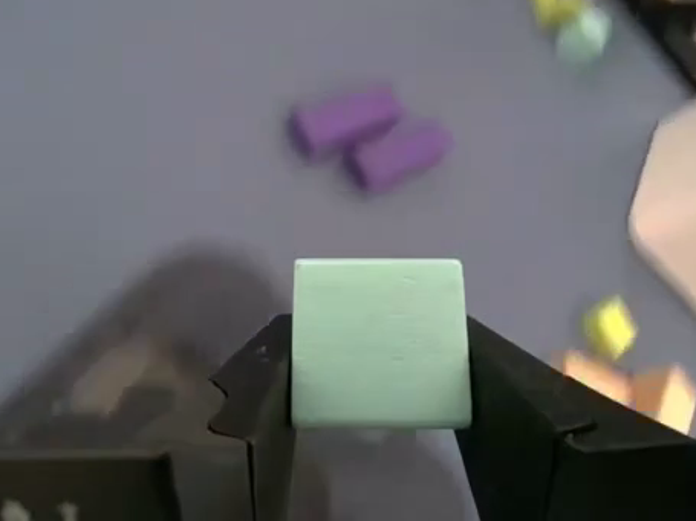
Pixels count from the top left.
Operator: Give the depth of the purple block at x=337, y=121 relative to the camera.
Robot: about 27.4cm
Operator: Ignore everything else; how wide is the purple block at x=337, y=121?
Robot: about 2.8cm
